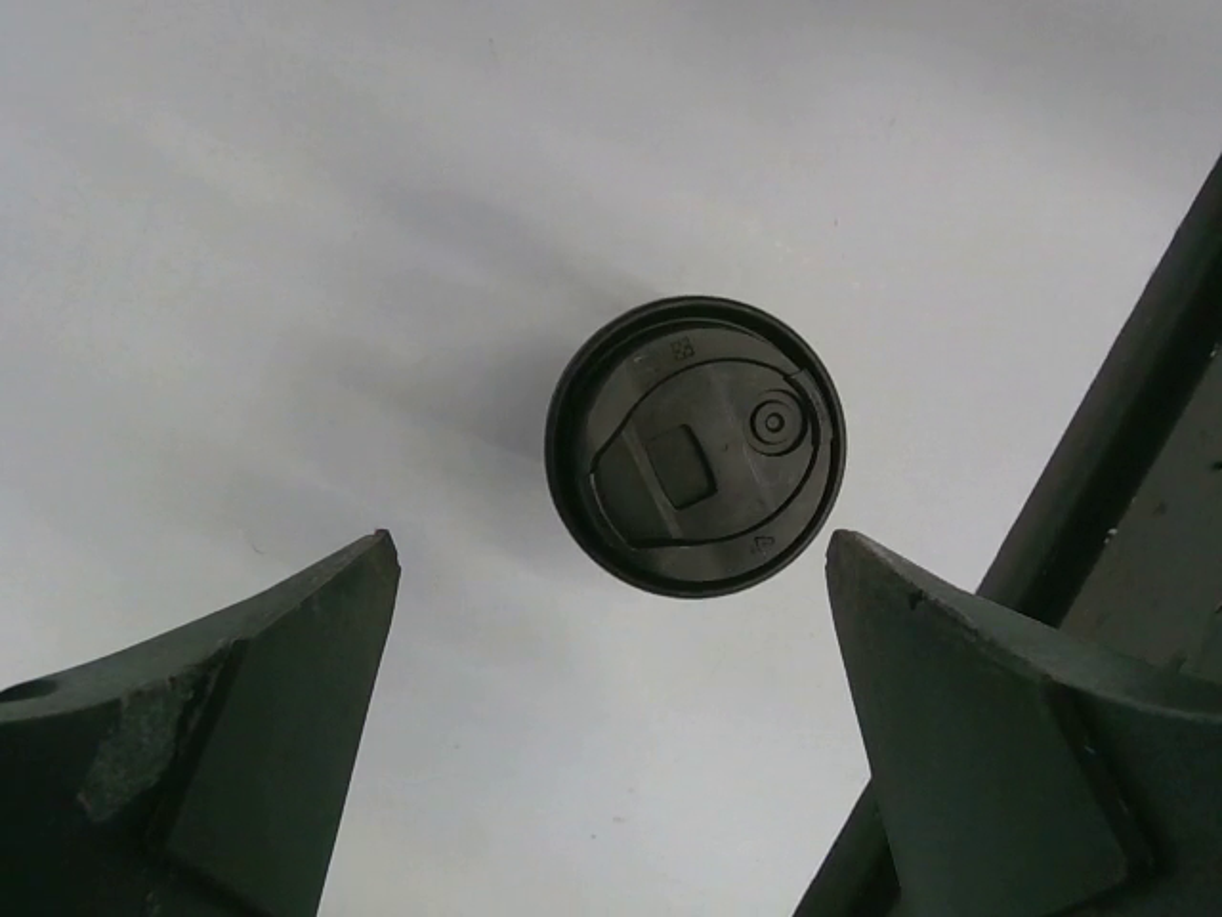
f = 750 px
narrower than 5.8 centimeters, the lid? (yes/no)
No.

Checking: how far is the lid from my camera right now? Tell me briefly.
Estimated at 20.2 centimeters.

